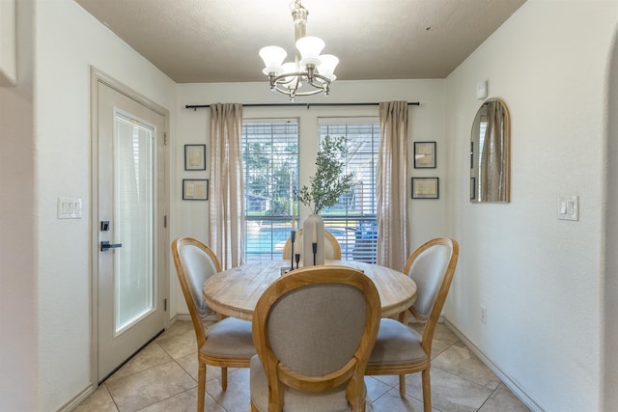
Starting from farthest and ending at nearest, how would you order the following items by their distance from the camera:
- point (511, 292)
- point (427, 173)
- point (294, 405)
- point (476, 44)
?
1. point (427, 173)
2. point (476, 44)
3. point (511, 292)
4. point (294, 405)

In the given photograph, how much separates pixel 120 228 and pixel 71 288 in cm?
58

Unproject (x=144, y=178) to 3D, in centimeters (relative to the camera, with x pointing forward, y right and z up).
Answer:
(263, -144, 25)

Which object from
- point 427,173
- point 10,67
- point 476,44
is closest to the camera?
point 10,67

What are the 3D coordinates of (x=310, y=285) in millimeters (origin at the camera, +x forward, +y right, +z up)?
(999, 5, -264)

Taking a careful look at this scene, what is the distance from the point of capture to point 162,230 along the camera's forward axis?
2.88 metres

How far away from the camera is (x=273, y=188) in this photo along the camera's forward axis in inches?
124

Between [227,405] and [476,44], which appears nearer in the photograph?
[227,405]

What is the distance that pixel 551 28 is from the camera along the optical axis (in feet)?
5.49

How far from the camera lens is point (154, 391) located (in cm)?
199

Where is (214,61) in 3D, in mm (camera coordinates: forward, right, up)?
(2650, -833, 1281)

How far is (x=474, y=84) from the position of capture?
8.23 ft

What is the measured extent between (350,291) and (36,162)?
1792 mm

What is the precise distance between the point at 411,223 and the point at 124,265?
2.64 meters

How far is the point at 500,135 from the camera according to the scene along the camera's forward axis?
7.02 ft

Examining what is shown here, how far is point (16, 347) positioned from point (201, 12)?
2.24 meters

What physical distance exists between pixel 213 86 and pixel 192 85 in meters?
0.23

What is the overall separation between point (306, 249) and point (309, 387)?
79cm

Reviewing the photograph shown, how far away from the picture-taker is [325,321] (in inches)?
41.3

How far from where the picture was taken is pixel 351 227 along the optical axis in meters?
3.16

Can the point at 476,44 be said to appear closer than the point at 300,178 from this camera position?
Yes

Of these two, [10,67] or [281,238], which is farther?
[281,238]

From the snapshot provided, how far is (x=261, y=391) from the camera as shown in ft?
3.97
